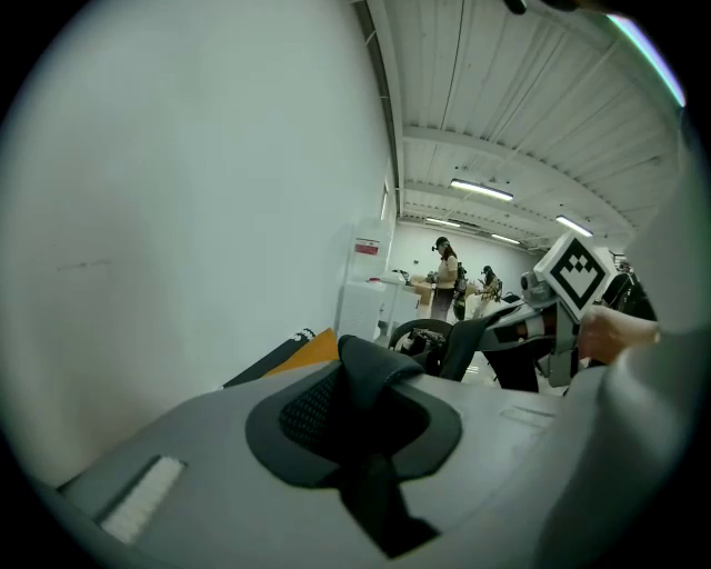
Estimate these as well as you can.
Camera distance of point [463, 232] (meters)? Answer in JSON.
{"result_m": 5.01}

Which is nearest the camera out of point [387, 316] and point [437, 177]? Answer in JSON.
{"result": "point [387, 316]"}

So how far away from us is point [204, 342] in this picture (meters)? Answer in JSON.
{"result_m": 0.33}

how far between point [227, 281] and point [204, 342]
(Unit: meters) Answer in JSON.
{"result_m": 0.17}

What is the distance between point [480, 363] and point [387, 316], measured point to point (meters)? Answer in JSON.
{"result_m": 1.52}

